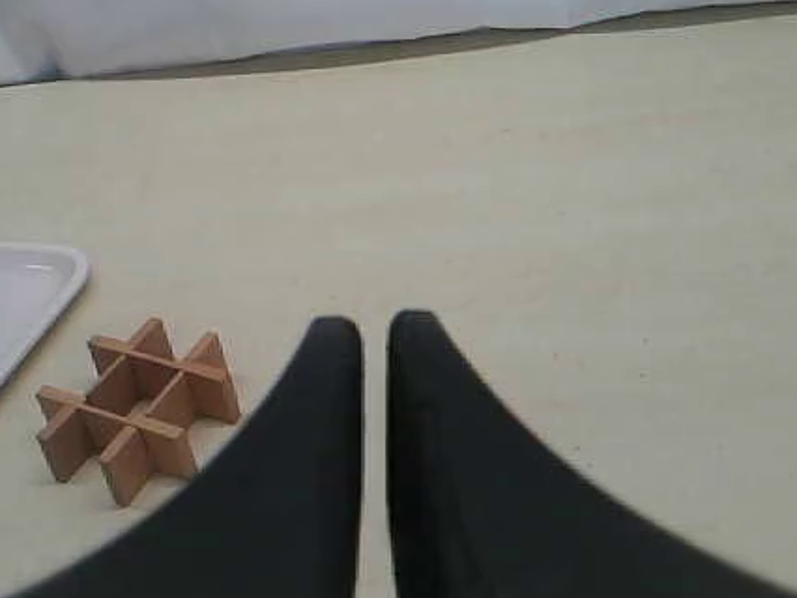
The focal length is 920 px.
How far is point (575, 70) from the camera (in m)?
0.63
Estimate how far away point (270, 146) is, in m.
0.60
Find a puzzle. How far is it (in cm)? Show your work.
Pixel: (130, 423)
Edges: (44, 451), (226, 368)
Apparent size = sqrt((226 - 44)**2 + (451 - 368)**2) = 200 px
Physical size ~ 7.8 cm
Distance from the camera = focal length * physical size / apparent size = 920 * 7.8 / 200 = 35.9 cm
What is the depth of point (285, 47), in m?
0.70
